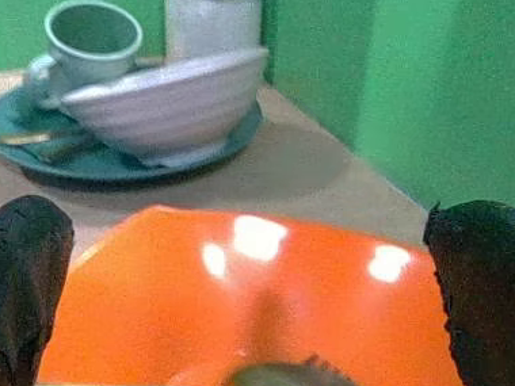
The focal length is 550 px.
[request] For horizontal centring in the photo, must the mug travel left or right?
[reply] right
[request] Is the measured width of the mug below 0.053 m? Return a boolean.
[reply] False
